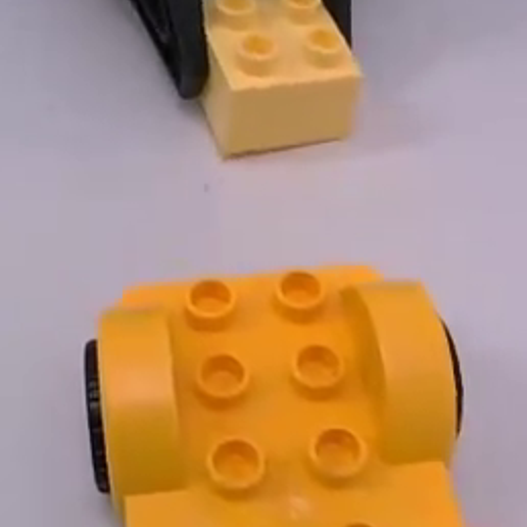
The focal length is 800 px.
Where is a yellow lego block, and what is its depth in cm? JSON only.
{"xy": [282, 88], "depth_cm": 18.0}
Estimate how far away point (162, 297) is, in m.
0.147
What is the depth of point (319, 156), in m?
0.197
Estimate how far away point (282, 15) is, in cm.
19.1
